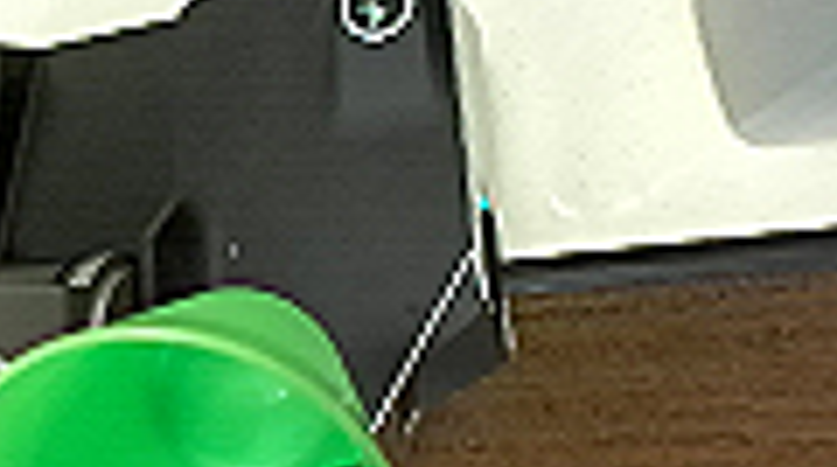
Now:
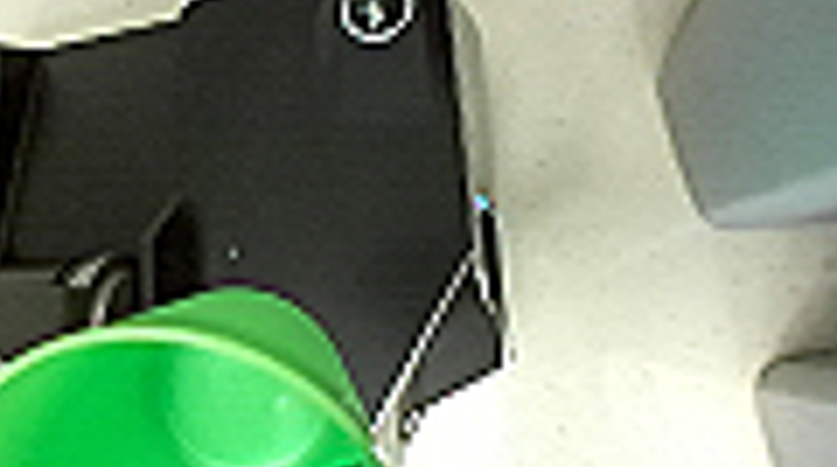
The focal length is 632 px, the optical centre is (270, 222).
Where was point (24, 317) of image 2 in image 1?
[25, 316]
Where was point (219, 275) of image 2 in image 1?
[220, 274]
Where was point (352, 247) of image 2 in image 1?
[351, 246]
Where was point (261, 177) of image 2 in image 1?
[261, 176]
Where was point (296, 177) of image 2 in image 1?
[296, 176]
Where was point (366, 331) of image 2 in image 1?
[366, 329]
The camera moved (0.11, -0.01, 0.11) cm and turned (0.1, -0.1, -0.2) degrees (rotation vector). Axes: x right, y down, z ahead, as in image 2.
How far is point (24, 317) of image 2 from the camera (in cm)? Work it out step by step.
Match in image 1: (25, 316)
Lens distortion: small
Corrected for the turn = (25, 316) rotated by (-0.1, 0.1, 0.2) degrees = (26, 316)
Parallax in x = 26 − 24 = 2 px, too small to triangulate
Depth ≈ 36.4 cm
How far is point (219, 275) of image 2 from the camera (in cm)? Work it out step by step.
Match in image 1: (220, 274)
Lens distortion: small
Corrected for the turn = (220, 274) rotated by (-0.1, 0.1, 0.2) degrees = (221, 275)
Parallax in x = 221 − 219 = 2 px, too small to triangulate
Depth ≈ 46.6 cm
